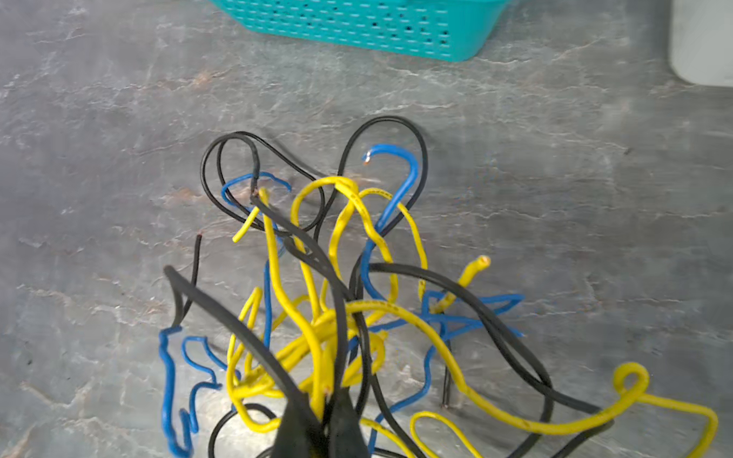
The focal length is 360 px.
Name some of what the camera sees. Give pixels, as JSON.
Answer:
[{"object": "cables", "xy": [313, 335]}]

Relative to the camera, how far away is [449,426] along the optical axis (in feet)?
0.723

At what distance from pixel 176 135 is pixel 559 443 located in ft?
1.073

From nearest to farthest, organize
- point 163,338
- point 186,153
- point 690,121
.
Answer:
point 690,121, point 163,338, point 186,153

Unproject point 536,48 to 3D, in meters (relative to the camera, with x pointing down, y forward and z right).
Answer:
(-0.112, 0.250, 0.108)

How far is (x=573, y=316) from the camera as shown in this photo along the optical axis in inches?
8.69

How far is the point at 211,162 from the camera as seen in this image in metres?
0.280

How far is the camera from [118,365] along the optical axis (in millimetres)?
262

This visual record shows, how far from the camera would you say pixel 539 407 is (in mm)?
216

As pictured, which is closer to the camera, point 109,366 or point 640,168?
point 640,168

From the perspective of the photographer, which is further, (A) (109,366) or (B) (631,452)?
(A) (109,366)

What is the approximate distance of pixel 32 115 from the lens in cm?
33.1

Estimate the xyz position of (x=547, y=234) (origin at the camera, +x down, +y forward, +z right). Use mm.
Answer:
(2, 229, 102)

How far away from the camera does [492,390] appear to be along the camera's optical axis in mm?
220

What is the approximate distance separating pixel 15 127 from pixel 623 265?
537 mm

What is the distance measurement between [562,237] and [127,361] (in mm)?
309

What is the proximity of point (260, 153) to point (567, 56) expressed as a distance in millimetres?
217

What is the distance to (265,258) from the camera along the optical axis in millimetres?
256
